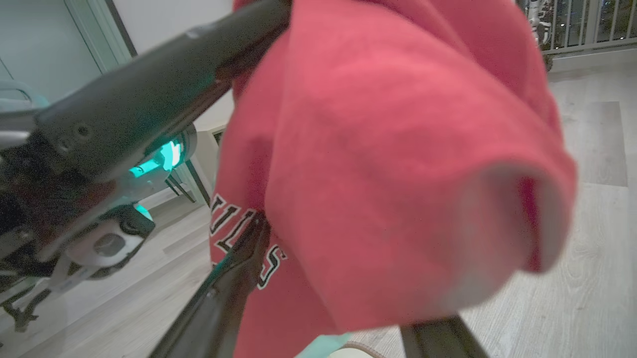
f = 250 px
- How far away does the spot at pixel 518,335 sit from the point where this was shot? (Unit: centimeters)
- About 54 centimeters.
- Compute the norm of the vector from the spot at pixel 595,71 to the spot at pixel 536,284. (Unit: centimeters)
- About 291 centimeters.
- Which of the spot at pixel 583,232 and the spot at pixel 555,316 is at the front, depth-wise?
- The spot at pixel 555,316.
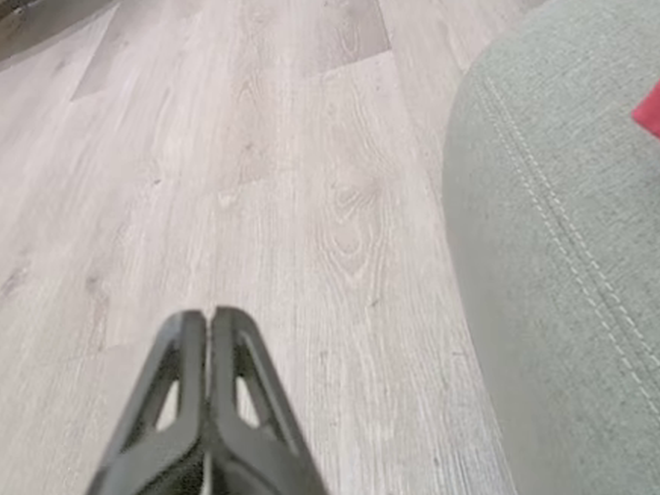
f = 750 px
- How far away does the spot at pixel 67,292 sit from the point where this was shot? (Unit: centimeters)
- About 107 centimeters.
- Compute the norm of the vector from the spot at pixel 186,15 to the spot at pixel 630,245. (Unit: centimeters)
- About 174 centimeters.
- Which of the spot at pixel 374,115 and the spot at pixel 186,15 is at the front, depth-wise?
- The spot at pixel 374,115.
